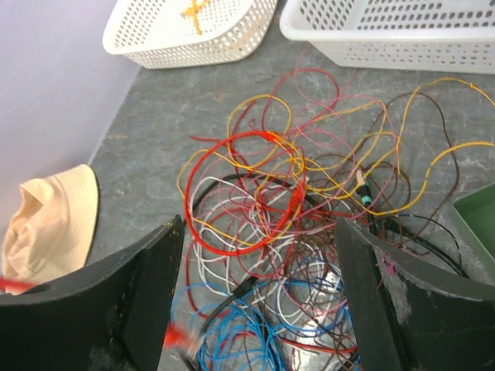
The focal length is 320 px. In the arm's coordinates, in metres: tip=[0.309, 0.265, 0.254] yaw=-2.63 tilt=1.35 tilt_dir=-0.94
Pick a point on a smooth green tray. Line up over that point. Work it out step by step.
Smooth green tray: pixel (490, 216)
Going straight down, the gripper lands at: (363, 288)
Gap right in the picture ~ 0.129 m
Gap up in the picture ~ 0.057 m
Picture right, in the arm's axes = (cos(yaw), sin(yaw)) = (cos(-2.63), sin(-2.63)) = (-0.872, -0.490)
Picture up, in the arm's axes = (-sin(yaw), cos(yaw)) = (0.490, -0.872)
Move = gap right * picture right + gap up * picture up = 0.129 * (-0.872, -0.490) + 0.057 * (0.490, -0.872) = (-0.085, -0.113) m
Goal = tip + move = (0.309, 0.265) + (-0.085, -0.113) = (0.224, 0.152) m
Length of the move = sqrt((-0.085)**2 + (-0.113)**2) = 0.141 m
Lined up to begin with (within 0.02 m)? 0.141 >= 0.02, so no
